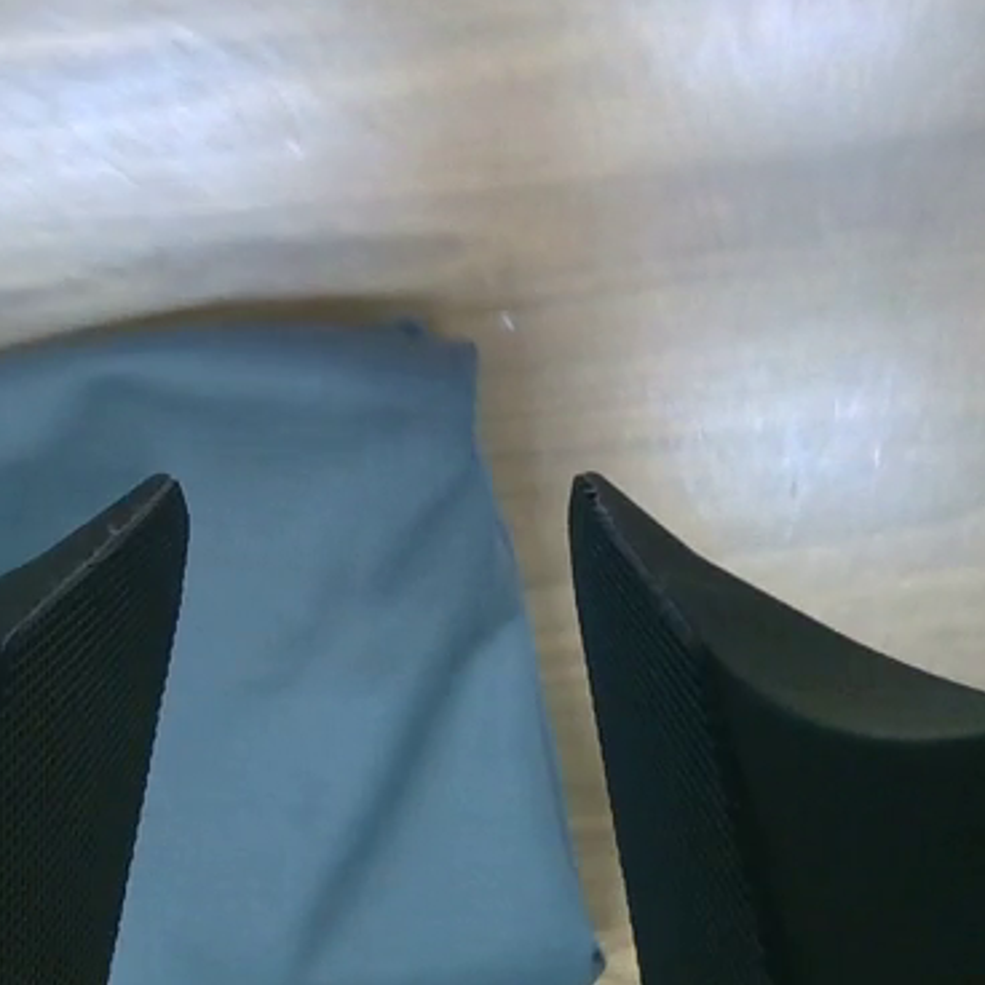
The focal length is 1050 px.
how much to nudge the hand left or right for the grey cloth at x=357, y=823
Left: 0.7 cm
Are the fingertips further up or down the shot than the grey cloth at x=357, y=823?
Up
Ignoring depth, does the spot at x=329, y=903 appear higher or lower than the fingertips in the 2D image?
Lower
